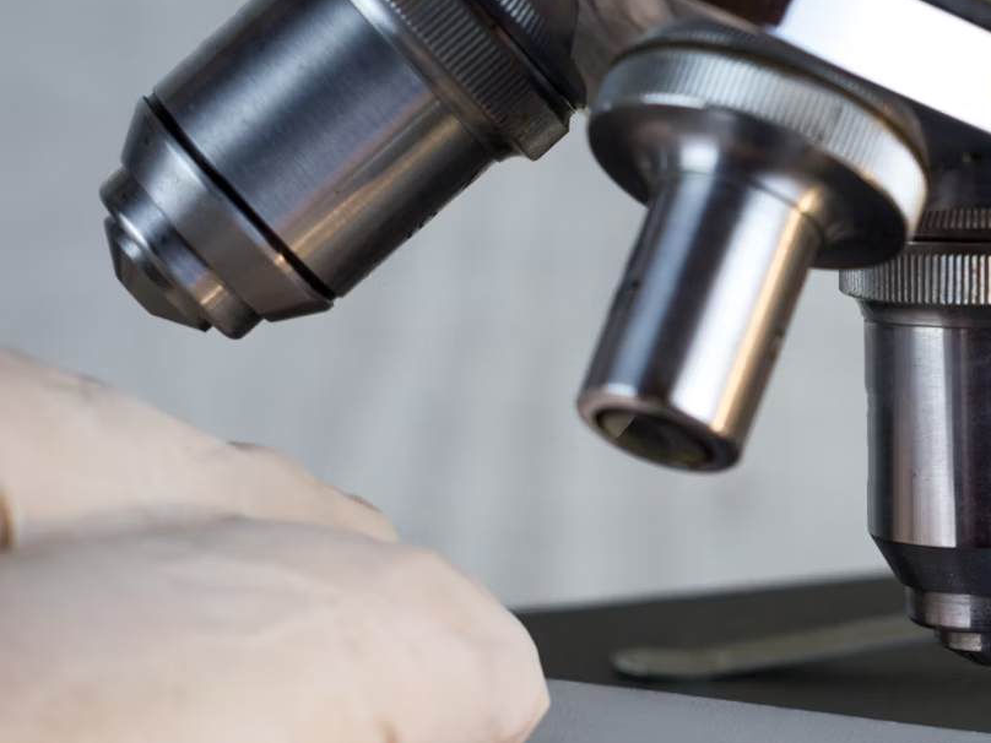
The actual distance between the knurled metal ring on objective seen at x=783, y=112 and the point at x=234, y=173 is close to 4.5 cm.
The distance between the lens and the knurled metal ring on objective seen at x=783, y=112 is 18.9 cm.
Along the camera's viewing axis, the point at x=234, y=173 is 21.0 cm out.
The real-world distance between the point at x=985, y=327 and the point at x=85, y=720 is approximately 6.9 cm.
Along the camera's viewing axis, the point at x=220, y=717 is 19.4 cm out.
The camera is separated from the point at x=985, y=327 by 21.5 cm.
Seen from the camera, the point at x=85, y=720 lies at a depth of 18.9 cm.
